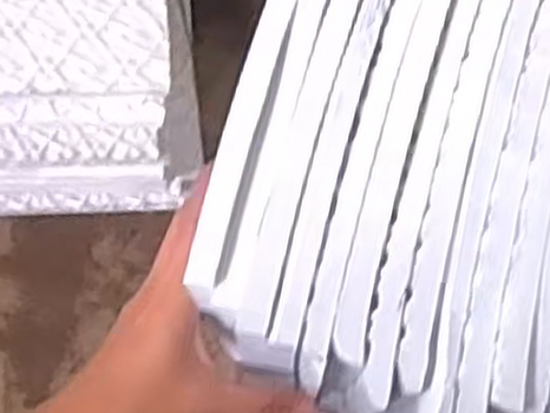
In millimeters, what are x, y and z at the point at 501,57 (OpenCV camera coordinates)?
(92, -61, 376)

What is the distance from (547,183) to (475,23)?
0.244ft

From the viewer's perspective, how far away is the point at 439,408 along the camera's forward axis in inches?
13.44

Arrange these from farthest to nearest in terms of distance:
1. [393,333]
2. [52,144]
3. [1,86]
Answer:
[52,144]
[1,86]
[393,333]

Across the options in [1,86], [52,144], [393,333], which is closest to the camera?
[393,333]

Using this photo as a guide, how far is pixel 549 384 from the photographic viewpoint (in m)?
0.339

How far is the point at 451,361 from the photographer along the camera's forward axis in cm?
34.5

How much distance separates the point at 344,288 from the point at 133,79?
13.9 cm

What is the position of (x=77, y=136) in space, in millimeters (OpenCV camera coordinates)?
(-105, -38, 496)

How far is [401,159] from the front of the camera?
0.366 m

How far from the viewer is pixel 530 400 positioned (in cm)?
33.7

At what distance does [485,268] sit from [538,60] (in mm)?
90

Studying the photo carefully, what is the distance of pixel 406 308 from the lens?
0.350 m

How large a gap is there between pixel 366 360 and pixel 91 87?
171 mm

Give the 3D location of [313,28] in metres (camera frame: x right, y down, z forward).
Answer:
(0.016, -0.074, 0.382)

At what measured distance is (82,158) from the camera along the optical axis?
0.499 m

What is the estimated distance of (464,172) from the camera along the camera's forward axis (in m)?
0.364

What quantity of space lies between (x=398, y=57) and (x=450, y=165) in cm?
5.0

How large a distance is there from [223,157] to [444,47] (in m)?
0.102

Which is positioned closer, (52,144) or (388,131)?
(388,131)

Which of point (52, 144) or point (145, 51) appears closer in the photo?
point (145, 51)

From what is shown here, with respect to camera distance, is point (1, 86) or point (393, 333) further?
point (1, 86)

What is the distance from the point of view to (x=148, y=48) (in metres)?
0.416
